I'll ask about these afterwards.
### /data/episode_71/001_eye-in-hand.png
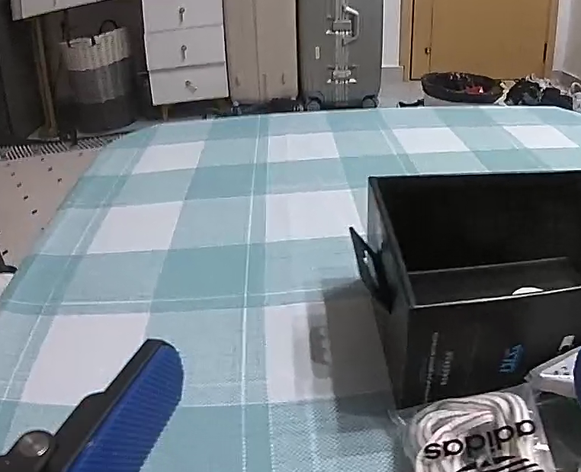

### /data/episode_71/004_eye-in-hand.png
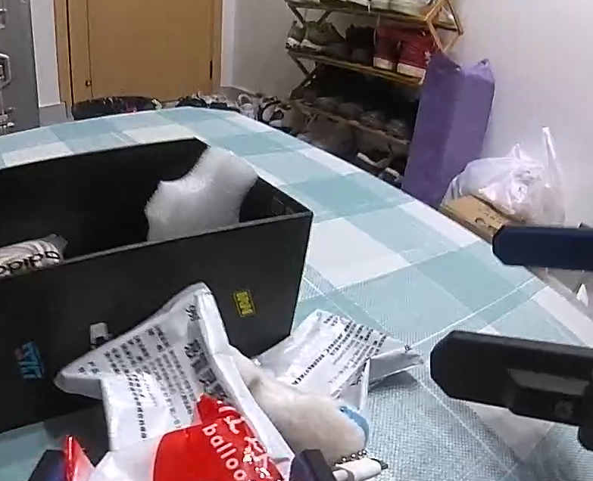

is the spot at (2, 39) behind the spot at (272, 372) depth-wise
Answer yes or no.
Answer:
Yes
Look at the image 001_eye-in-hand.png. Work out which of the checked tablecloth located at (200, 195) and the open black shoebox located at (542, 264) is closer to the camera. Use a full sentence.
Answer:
Depth-wise, of the checked tablecloth located at (200, 195) and the open black shoebox located at (542, 264), the nearer is the open black shoebox.
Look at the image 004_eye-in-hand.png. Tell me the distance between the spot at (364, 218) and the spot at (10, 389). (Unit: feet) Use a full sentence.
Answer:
The actual distance between the spot at (364, 218) and the spot at (10, 389) is close to 1 foot.
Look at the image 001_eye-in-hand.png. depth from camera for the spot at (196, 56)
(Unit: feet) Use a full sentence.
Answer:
Seen from the camera, the spot at (196, 56) lies at a depth of 6 feet.
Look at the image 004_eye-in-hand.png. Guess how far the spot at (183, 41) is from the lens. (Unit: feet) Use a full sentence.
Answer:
Along the camera's viewing axis, the spot at (183, 41) is 8 feet out.
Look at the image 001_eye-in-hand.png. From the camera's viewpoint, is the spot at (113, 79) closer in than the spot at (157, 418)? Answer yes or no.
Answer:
No
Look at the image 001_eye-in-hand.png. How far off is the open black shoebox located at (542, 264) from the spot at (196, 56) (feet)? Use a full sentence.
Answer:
Going straight from the spot at (196, 56) to the open black shoebox located at (542, 264) covers 6 feet.
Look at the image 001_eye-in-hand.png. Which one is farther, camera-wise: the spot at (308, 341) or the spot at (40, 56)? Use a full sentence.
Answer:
Between the spot at (308, 341) and the spot at (40, 56), the more distant from the lens is the spot at (40, 56).
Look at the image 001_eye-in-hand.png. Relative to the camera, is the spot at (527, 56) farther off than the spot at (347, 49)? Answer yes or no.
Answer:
Yes
